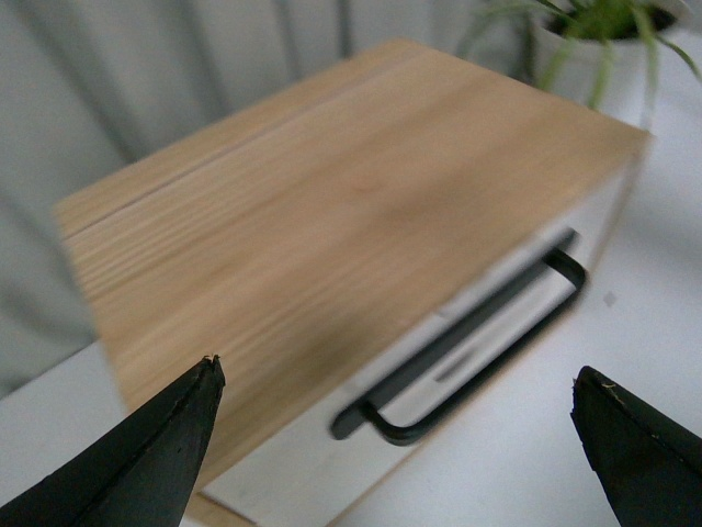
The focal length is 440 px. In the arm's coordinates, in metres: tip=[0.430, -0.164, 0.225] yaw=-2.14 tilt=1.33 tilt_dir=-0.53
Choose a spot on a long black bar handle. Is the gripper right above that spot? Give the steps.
Long black bar handle: at (400, 436)
Spot straight below the gripper: (402, 499)
Gap right in the image ≈ 0.001 m
Gap up in the image ≈ 0.045 m
Image right, in the arm's axes = (cos(yaw), sin(yaw)) = (cos(-2.14), sin(-2.14)) = (-0.539, -0.842)
Image up, in the arm's axes = (-sin(yaw), cos(yaw)) = (0.842, -0.539)
Move = gap right × image right + gap up × image up = 0.001 × (-0.539, -0.842) + 0.045 × (0.842, -0.539) = (0.037, -0.025) m
Goal = tip + move = (0.430, -0.164) + (0.037, -0.025) = (0.467, -0.189) m
Distance to move = √(0.037² + (-0.025)²) = 0.045 m
Lined up (within 0.02 m)? 0.045 ≥ 0.02, so no
